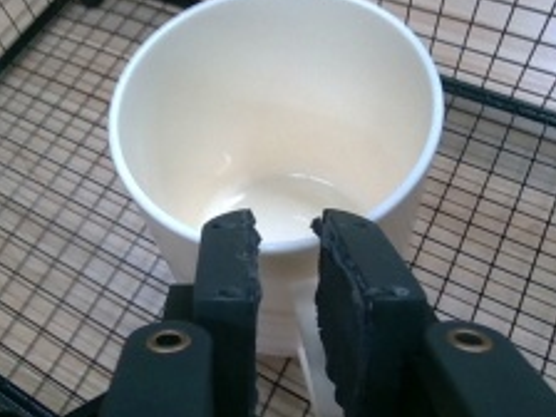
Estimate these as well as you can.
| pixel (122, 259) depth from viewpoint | 0.220m |
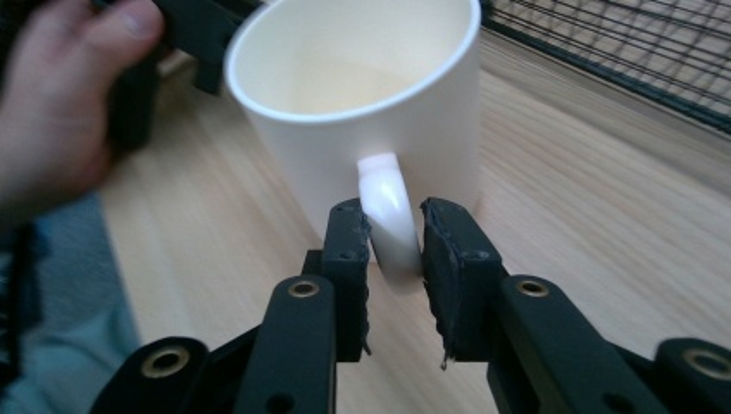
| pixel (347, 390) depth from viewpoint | 0.144m |
